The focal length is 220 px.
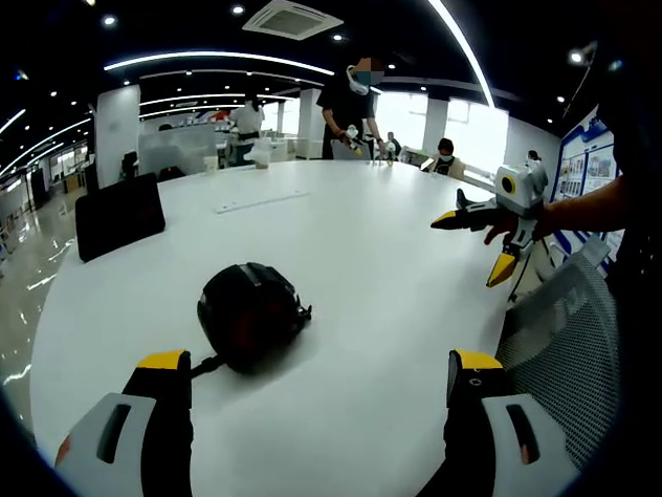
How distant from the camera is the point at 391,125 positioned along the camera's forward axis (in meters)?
5.645

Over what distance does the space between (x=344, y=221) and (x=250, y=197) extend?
28.9 centimetres

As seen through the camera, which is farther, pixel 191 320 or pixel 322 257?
pixel 322 257

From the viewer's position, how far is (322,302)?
0.267 m

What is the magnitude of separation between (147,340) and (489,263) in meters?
0.607

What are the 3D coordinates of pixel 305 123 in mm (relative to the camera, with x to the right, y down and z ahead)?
(-737, -3704, 5773)

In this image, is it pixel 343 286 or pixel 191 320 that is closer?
pixel 191 320

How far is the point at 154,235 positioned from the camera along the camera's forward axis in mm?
363

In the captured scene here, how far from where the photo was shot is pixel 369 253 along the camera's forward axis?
383mm

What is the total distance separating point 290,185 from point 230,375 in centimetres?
67.7

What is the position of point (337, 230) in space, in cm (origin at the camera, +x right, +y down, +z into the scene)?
(1.4, -3.7, 45.2)

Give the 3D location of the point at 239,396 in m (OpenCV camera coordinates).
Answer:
(-0.078, 0.128, 0.147)

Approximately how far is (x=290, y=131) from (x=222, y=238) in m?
6.855

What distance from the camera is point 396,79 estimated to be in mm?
4361

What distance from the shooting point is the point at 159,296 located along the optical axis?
22.8cm

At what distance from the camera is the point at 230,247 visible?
1.159 ft

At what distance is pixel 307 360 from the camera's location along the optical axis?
0.194m

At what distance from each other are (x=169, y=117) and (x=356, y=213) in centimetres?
715.1

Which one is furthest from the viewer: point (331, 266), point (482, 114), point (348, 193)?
point (482, 114)

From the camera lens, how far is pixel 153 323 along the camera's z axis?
0.190m

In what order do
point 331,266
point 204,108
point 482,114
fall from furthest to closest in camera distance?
point 204,108 > point 482,114 > point 331,266

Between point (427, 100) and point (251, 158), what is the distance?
581.7 centimetres

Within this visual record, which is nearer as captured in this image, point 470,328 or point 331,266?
point 470,328
